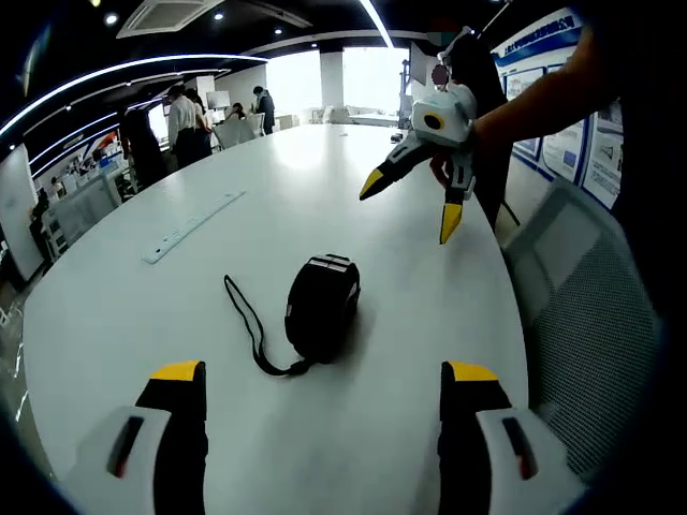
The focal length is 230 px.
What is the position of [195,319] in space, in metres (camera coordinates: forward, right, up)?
(0.238, -0.171, -0.077)

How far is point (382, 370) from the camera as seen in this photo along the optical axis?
187mm

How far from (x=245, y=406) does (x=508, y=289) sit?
1.148 ft

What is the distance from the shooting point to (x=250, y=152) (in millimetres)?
966

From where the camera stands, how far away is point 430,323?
0.22 m

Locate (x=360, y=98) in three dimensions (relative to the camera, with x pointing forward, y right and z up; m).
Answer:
(4.097, 0.627, 3.599)

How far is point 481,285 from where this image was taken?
0.26 metres

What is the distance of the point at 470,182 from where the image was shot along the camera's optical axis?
0.26 metres

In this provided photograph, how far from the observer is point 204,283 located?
28.6 cm

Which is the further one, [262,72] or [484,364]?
[262,72]

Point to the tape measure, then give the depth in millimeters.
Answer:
(323, 306), 177 millimeters

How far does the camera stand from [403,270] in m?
0.29

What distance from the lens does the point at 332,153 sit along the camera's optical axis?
0.79 m

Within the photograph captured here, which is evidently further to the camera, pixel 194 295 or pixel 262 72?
pixel 262 72

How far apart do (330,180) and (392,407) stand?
1.700 feet

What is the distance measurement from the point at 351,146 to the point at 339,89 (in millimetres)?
4685

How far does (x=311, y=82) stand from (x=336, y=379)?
5.88 meters
